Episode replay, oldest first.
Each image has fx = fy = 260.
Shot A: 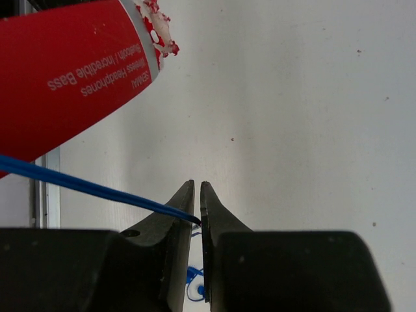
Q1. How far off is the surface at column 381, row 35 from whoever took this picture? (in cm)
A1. 41.9 centimeters

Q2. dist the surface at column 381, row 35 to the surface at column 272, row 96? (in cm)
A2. 21.7 centimeters

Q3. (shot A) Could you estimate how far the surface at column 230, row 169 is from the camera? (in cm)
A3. 39.0 centimeters

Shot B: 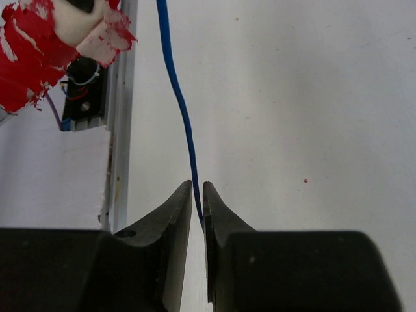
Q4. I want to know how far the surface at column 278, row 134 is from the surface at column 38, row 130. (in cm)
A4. 48.1 centimeters

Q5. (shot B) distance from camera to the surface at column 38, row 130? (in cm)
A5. 52.1 centimeters

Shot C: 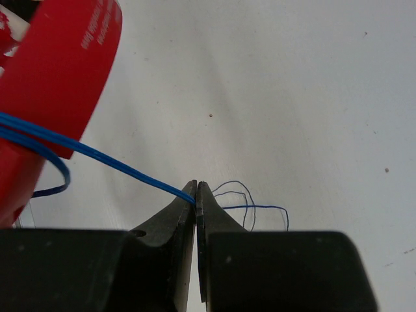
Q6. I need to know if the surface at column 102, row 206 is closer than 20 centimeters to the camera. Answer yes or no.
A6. No

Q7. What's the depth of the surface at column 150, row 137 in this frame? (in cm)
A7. 35.0 centimeters

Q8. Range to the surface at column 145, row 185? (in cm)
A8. 34.1 centimeters

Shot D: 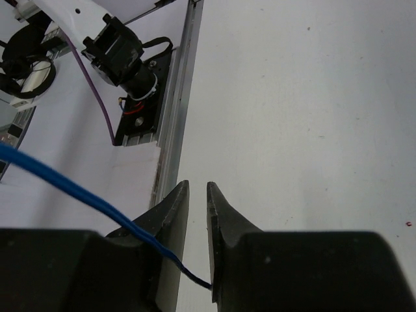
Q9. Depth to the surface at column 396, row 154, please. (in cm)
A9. 26.1 centimeters

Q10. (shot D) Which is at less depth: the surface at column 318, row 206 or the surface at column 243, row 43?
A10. The surface at column 318, row 206

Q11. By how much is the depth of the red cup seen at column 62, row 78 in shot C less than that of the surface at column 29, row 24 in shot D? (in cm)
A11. 114.0 centimeters

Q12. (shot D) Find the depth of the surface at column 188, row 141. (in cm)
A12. 40.4 centimeters

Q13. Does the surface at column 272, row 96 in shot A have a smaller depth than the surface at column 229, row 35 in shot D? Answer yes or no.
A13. Yes

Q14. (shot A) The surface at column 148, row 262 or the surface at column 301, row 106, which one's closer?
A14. The surface at column 148, row 262

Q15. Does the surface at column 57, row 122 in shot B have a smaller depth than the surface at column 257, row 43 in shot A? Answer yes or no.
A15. No

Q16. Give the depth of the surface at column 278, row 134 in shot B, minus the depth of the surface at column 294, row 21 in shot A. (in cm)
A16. -5.9 centimeters

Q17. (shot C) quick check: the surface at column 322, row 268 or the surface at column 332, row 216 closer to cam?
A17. The surface at column 322, row 268

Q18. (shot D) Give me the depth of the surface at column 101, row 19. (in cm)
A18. 37.7 centimeters

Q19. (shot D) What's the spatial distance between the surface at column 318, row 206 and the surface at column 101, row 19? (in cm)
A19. 39.5 centimeters

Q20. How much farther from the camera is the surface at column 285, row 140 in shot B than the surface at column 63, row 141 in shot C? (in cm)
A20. 27.9 centimeters

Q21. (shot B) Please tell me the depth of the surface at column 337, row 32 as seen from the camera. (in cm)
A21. 38.1 centimeters

